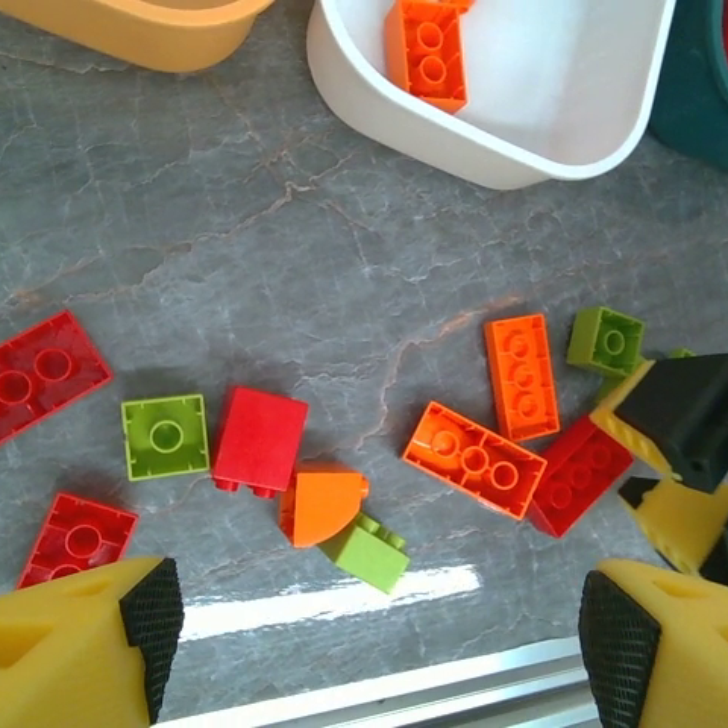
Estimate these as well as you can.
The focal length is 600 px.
Suppose you trimmed away the right half of the picture. Would most of the lime green brick at (166,440) remain?
(1) no (2) yes
Answer: 2
To grab the lime green brick at (166,440), should the gripper move toward the left or right side of the image?
(1) right (2) left
Answer: 2
Someone sees this photo reflected in a mirror. Which half, left or right, should they look at to find the part of the orange tub at (176,37)?
(1) left (2) right
Answer: 2
